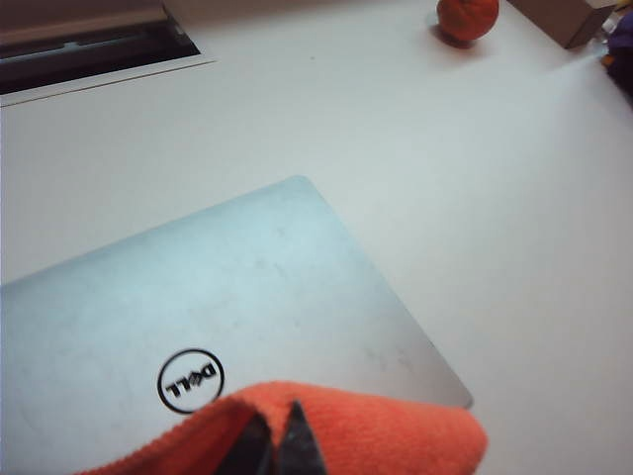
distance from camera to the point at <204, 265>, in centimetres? Depth: 33.6 centimetres.
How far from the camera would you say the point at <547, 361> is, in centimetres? It's roughly 37.9 centimetres from the lens.
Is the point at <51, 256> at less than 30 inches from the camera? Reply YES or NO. YES
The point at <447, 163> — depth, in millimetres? Maybe 485 millimetres.
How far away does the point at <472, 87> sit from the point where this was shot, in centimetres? About 57.4 centimetres.
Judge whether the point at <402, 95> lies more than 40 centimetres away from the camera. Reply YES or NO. YES
